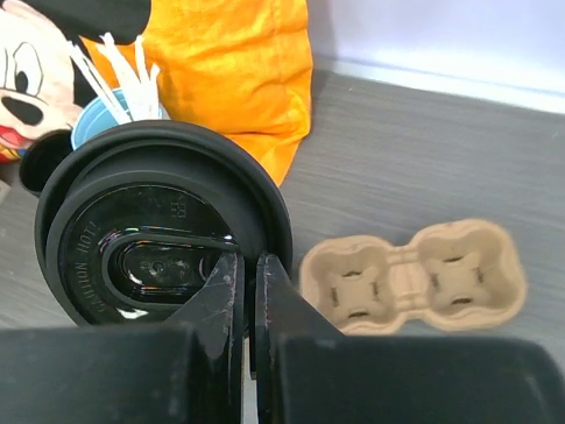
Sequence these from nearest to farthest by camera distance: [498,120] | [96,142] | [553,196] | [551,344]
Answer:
[96,142]
[551,344]
[553,196]
[498,120]

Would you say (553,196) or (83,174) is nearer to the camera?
(83,174)

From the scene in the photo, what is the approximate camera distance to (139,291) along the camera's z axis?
0.491 ft

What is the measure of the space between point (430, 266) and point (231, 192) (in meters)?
0.400

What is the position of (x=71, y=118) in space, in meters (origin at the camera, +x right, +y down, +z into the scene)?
(-0.286, -0.127, 0.602)

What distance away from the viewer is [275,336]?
0.264 ft

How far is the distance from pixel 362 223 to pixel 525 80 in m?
0.280

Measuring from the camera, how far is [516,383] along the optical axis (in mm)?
33

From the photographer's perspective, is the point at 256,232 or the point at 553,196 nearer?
the point at 256,232

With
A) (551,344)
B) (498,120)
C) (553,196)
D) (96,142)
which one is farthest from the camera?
(498,120)

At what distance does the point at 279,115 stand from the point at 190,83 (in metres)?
0.125

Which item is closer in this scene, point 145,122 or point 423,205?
point 145,122

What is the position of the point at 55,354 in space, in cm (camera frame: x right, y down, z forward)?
(-1.7, 1.0, 3.3)

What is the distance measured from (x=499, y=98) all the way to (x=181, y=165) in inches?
22.41

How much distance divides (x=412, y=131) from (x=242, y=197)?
1.634 ft

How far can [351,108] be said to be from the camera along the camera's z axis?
24.56 inches

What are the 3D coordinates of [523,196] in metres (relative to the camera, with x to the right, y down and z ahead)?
(0.279, -0.018, 0.538)

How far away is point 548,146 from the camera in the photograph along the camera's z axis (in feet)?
1.824

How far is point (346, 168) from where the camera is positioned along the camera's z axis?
591mm

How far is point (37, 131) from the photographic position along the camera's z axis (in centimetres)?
60.8

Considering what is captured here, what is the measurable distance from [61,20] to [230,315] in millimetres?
522

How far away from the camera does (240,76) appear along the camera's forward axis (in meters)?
0.525

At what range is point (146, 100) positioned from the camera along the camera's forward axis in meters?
0.483
